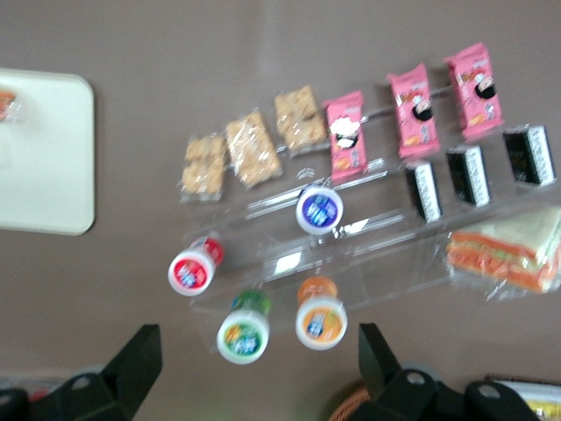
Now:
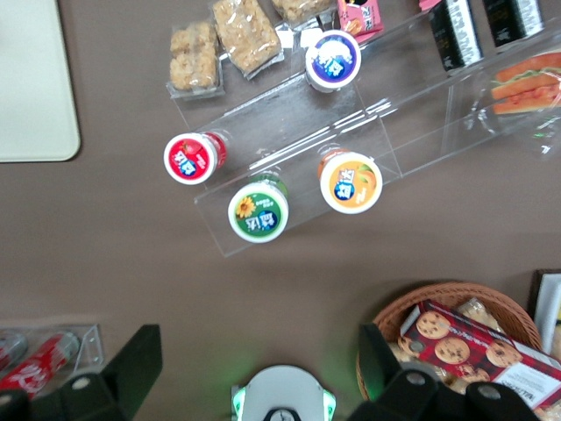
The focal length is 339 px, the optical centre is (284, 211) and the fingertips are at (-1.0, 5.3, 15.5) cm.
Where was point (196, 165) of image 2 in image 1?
[196, 279]
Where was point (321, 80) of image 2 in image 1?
[307, 224]
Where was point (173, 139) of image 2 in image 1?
[179, 256]
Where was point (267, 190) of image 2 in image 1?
[253, 321]
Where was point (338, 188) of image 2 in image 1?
[311, 325]
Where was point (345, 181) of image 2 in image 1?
[317, 321]
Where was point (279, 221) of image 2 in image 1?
[260, 345]
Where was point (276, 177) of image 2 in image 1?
[262, 292]
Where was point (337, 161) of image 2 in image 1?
[312, 306]
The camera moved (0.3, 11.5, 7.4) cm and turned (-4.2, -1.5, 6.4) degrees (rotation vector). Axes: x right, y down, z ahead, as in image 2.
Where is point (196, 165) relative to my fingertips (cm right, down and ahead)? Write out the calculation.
Same point in image 1: (196, 279)
Lens distortion: small
Corrected for the turn = (196, 279) rotated by (4.2, 1.5, -6.4) degrees = (213, 262)
Shift in y = 262 - 165 = 97 px
Pixels from centre = 262 - 211 = 51 px
Depth = (focal length * move down - pixels from centre * move ahead) / shift = (339 * 11.5 - 51 * 7.4) / 97 = (3898.5 - 377.4) / 97 = 3521.1 / 97 = 36.3 cm
Right of the camera = (x - centre x) * depth / focal length = (196 - 284) * 36.3 / 339 = -9.4 cm
Down from the camera = (y - centre y) * depth / focal length = (165 - 211) * 36.3 / 339 = -4.9 cm
From the fingertips = (right, down, depth) - fingertips = (-9.4, -4.9, 36.3) - (-1.0, 5.3, 15.5) = (-8.4, -10.2, 20.8) cm
If I closed now, would that point be between the fingertips? no
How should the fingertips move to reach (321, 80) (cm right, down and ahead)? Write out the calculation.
Same point in image 1: (307, 224)
Lens distortion: small
Corrected for the turn = (307, 224) rotated by (4.2, 1.5, -6.4) degrees = (316, 196)
Shift in y = 196 - 80 = 116 px
Pixels from centre = 196 - 211 = -15 px
Depth = (focal length * move down - pixels from centre * move ahead) / shift = (339 * 11.5 - (-15) * 7.4) / 116 = (3898.5 - (-111)) / 116 = 4009.5 / 116 = 34.6 cm
Right of the camera = (x - centre x) * depth / focal length = (321 - 284) * 34.6 / 339 = 3.8 cm
Down from the camera = (y - centre y) * depth / focal length = (80 - 211) * 34.6 / 339 = -13.4 cm
From the fingertips = (right, down, depth) - fingertips = (3.8, -13.4, 34.6) - (-1.0, 5.3, 15.5) = (4.8, -18.7, 19.1) cm
If I closed now, would that point be between the fingertips? no
